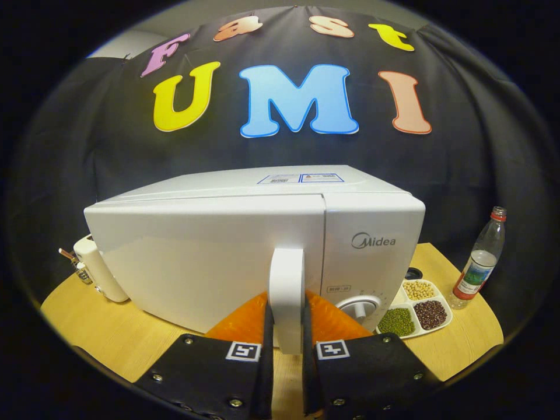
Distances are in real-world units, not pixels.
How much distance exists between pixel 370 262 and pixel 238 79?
0.683 m

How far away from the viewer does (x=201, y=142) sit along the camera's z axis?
56.5 cm

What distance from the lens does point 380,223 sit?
103 millimetres

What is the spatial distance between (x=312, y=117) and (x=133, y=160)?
2.330 feet

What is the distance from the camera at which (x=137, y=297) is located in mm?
205

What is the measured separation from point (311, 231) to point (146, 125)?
2.699 ft

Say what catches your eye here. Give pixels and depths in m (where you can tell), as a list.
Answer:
- round wooden table (102, 332)
- clear plastic bottle (480, 262)
- dial (360, 307): 0.124 m
- white microwave (213, 256): 0.129 m
- white cylindrical appliance (99, 271)

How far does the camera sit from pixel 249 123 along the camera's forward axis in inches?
20.88

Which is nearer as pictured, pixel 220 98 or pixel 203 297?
pixel 203 297

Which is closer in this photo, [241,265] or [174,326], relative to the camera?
[241,265]

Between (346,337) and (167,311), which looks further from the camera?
(167,311)

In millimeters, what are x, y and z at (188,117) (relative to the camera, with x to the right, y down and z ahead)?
(-324, -374, 540)

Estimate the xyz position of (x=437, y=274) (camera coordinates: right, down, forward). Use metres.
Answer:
(0.352, 0.162, 0.296)

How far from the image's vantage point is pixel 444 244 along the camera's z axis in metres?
0.495

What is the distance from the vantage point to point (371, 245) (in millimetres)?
109

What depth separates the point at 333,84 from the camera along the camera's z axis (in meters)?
0.452

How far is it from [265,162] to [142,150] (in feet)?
1.706

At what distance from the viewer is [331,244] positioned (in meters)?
0.112
